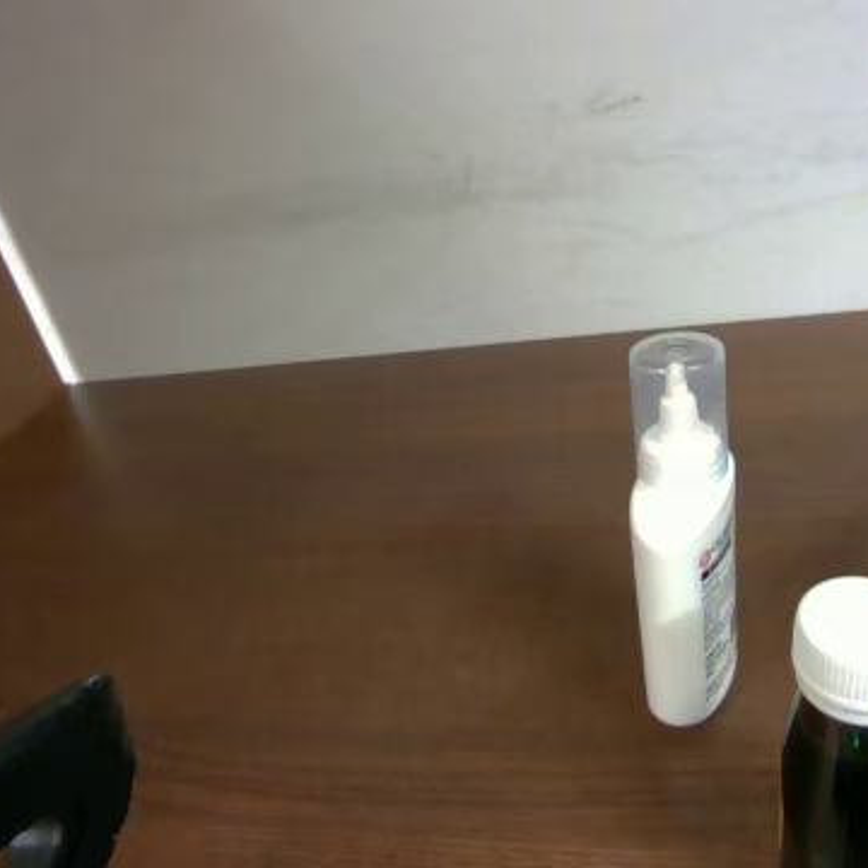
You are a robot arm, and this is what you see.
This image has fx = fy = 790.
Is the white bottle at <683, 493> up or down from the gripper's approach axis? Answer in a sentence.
In gripper coordinates, the vertical direction toward the white bottle at <683, 493> is down.
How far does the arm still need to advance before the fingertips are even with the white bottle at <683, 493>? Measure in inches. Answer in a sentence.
The fingertips would draw level with the white bottle at <683, 493> after a forward move of 5.6 inches.
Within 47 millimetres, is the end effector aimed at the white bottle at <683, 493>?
no
